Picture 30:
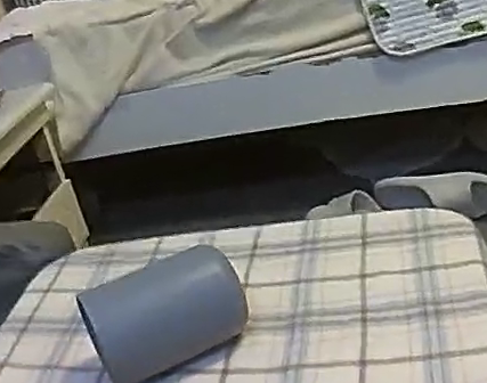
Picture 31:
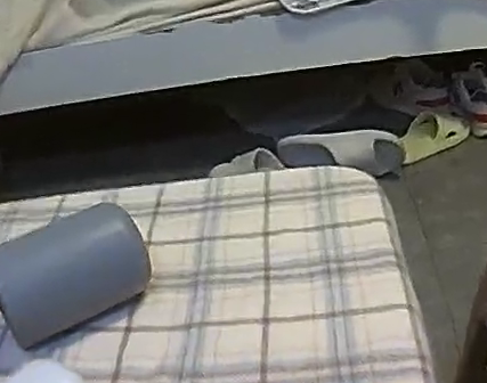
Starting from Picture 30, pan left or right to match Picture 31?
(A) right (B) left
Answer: (A) right
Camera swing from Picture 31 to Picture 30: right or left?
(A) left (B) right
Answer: (A) left
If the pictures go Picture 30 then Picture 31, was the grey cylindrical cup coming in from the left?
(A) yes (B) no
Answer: (B) no
